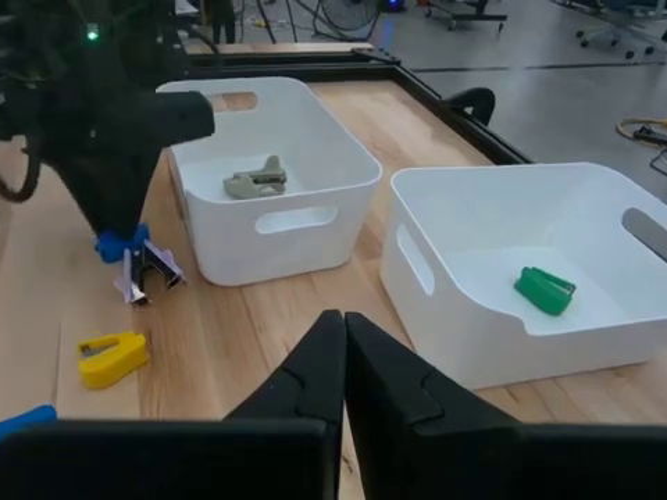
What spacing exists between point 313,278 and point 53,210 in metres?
0.229

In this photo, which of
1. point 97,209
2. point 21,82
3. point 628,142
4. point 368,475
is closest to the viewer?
point 368,475

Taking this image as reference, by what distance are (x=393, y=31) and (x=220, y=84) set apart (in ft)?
13.960

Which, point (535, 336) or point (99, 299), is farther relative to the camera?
point (99, 299)

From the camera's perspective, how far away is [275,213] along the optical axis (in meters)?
0.296

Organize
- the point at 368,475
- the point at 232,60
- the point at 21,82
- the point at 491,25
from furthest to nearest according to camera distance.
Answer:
the point at 491,25
the point at 232,60
the point at 21,82
the point at 368,475

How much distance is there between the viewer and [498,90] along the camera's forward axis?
10.827 ft

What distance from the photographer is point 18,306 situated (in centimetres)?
28.8

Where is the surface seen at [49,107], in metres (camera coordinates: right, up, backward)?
(-0.159, 0.080, -0.243)

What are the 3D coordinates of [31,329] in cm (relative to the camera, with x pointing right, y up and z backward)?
(-19.4, -5.1, -27.6)

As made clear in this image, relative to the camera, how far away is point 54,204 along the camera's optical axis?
1.228 ft

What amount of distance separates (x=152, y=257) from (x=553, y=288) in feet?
0.965

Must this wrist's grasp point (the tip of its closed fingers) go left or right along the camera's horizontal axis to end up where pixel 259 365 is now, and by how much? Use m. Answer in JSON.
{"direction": "left", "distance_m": 0.050}

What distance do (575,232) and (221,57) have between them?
1.727ft

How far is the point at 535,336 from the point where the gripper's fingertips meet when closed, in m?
0.184

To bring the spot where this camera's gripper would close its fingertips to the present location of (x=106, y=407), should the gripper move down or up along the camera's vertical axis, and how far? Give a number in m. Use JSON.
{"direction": "down", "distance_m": 0.069}

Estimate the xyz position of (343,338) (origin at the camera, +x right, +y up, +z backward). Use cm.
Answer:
(0.2, -1.7, -8.8)

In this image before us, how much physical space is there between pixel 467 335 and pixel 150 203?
0.288 meters

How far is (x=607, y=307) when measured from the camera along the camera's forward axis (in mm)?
362

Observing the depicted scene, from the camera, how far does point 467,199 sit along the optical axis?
359mm

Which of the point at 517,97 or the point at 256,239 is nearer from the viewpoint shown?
the point at 256,239

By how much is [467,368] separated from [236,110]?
1.035ft

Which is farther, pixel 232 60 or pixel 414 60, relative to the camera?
pixel 414 60

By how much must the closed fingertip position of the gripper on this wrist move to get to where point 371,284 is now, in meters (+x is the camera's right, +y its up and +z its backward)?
(0.026, -0.007, -0.243)

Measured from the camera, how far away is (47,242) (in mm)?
338

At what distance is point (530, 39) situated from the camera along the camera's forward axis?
4482mm

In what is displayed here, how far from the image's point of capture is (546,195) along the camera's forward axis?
37.9cm
